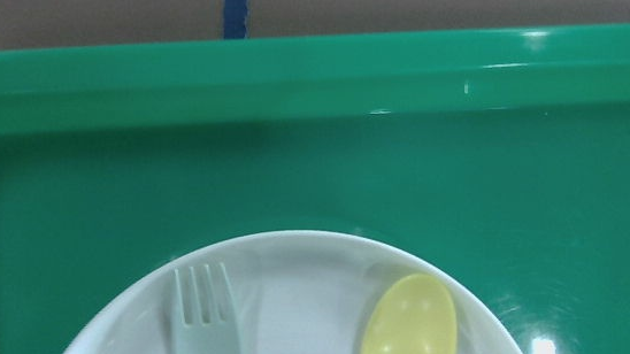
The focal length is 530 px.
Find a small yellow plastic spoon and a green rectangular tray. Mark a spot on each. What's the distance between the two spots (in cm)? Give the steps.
Small yellow plastic spoon: at (410, 337), depth ≈ 19.6 cm
Green rectangular tray: at (515, 156), depth ≈ 21.3 cm
Gap in the image plane ≈ 8.0 cm
Depth gap = 21.3 − 19.6 = 1.7 cm
Distance = √(gap in the image plane² + depth gap²) = √(8.0² + 1.7²) = 8.2 cm
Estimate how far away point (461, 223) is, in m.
0.211
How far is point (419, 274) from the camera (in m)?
0.191
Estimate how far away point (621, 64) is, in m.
0.185
